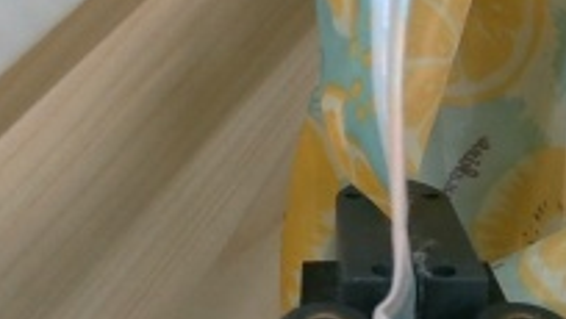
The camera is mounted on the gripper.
camera-to-point at (425, 1) distance = 8.7 cm
the point at (142, 231)-the point at (303, 6) closer to camera = The point at (142, 231)
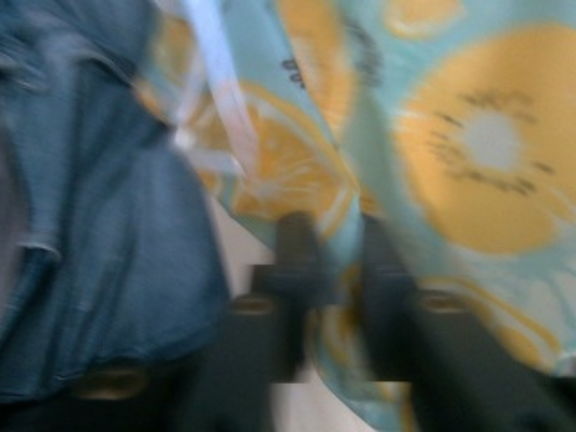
camera-to-point at (134, 303) distance = 24.2 cm
the point at (152, 337)-the point at (486, 152) closer to camera = The point at (486, 152)
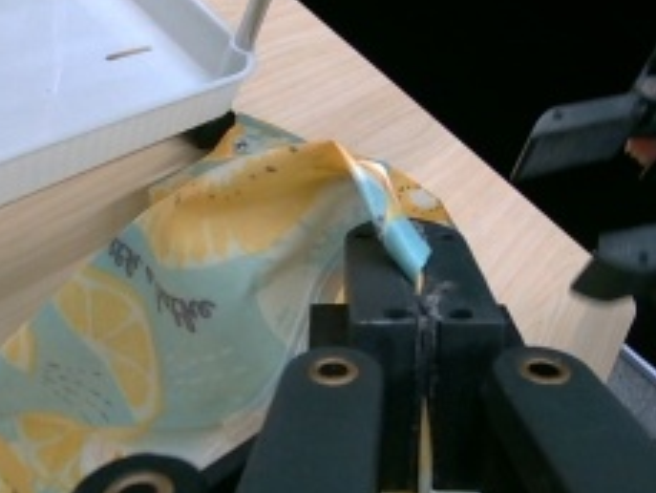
camera-to-point at (428, 70) distance = 106.0 cm
the point at (319, 116)-the point at (479, 353) closer to camera = The point at (479, 353)
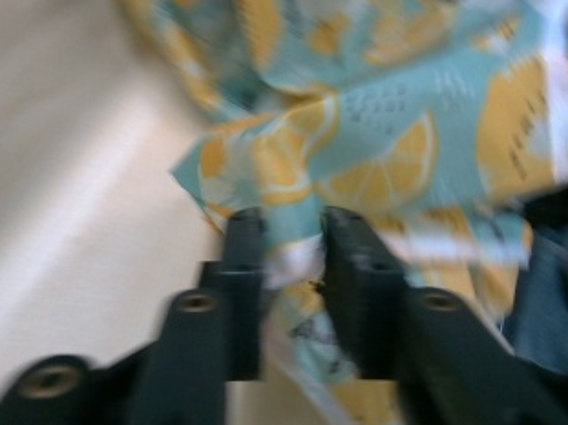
camera-to-point at (41, 234) distance = 17.7 cm
the point at (245, 411)-the point at (52, 19) closer to camera = The point at (245, 411)
